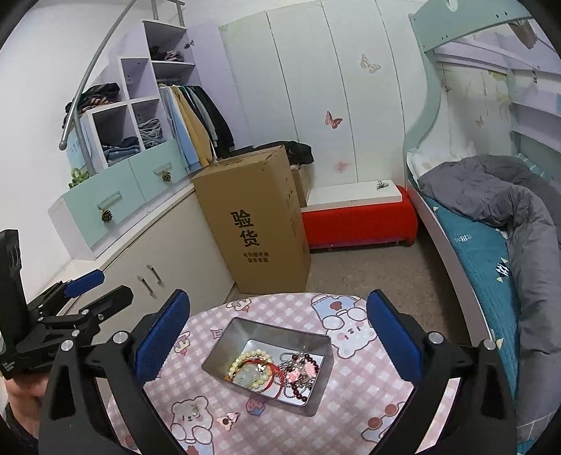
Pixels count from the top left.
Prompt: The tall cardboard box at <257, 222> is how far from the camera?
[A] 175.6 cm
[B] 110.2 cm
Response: B

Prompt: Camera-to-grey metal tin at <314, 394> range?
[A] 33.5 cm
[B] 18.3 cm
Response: B

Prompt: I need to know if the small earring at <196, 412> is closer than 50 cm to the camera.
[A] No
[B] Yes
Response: B

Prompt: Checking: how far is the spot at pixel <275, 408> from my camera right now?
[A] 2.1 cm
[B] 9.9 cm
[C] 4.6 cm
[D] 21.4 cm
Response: D

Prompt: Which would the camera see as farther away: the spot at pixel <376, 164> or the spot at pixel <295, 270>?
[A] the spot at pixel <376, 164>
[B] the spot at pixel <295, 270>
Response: A

